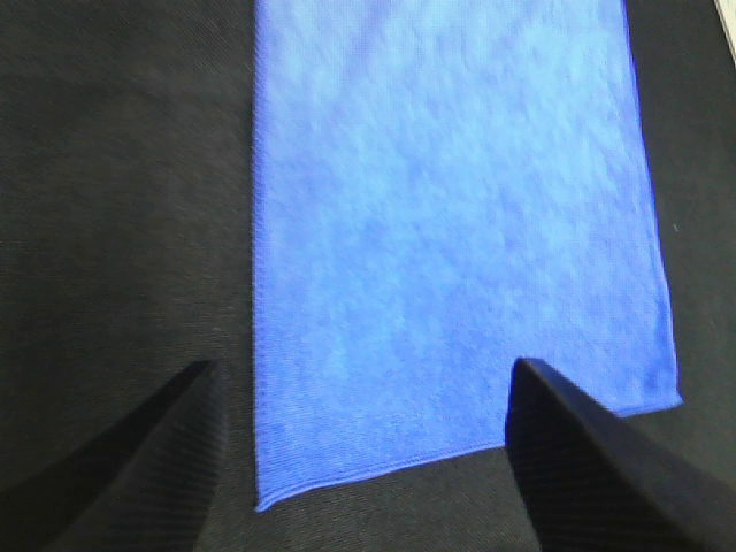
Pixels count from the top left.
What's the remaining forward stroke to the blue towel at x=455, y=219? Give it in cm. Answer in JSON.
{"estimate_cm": 21.8}

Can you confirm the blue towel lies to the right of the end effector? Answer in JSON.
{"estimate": true}

